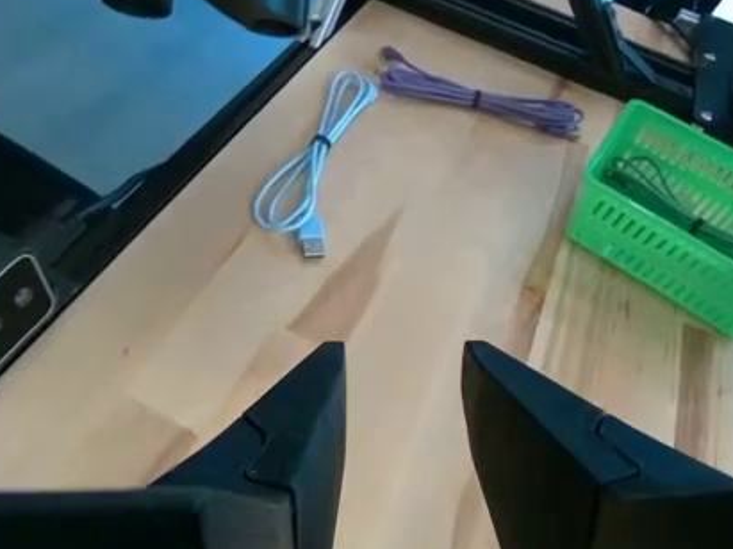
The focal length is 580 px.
Can you tell how far the spot at pixel (270, 378) is from the camera? Give it in cm.
=> 29.0 cm
Which of these two is further from the camera: the spot at pixel (193, 11), the spot at pixel (15, 453)?
=> the spot at pixel (193, 11)
I need to know: is the spot at pixel (172, 462) over 10 cm from the camera? Answer yes or no.
=> yes
